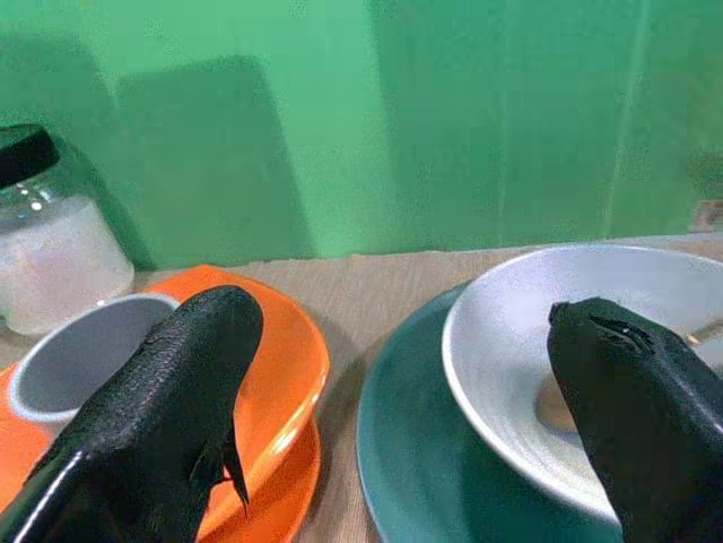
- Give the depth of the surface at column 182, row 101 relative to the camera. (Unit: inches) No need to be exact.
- About 14 inches.
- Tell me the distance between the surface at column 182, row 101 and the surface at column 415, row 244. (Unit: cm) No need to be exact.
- About 21 centimetres.
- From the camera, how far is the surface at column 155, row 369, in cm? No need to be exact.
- About 7 centimetres.
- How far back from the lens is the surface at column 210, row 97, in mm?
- About 343 millimetres.
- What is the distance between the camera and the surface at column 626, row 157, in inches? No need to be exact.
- About 13 inches.
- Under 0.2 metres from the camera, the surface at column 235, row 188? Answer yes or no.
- No.
